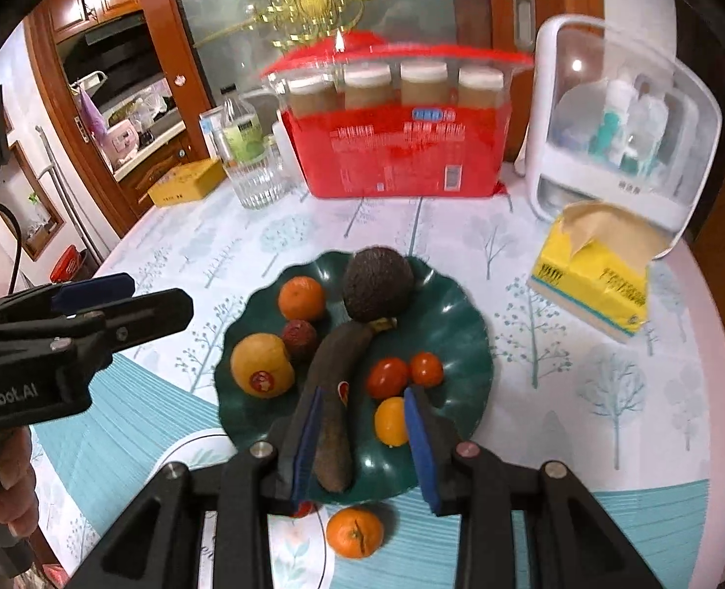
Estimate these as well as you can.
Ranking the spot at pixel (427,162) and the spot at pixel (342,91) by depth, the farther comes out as the spot at pixel (427,162).
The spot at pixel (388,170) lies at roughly 0.377 m from the camera.
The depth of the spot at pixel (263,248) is 0.390 m.
